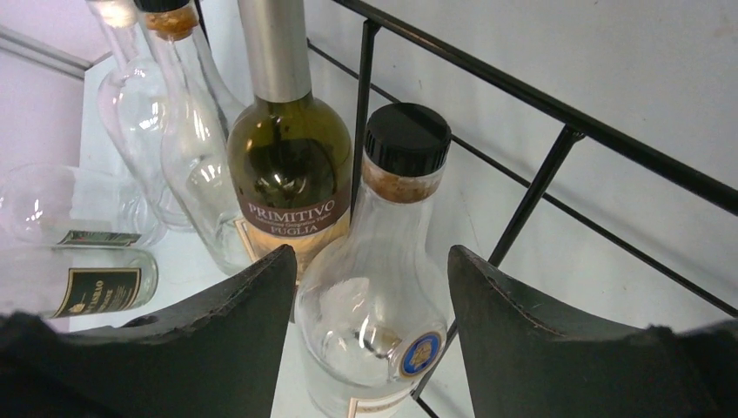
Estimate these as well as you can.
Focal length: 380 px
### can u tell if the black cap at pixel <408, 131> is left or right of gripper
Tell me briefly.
Right.

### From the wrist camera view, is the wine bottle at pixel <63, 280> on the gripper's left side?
Yes.

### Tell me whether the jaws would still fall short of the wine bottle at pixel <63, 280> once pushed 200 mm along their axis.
No.

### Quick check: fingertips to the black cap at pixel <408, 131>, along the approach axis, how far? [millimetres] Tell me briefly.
15 mm in the pointing direction.

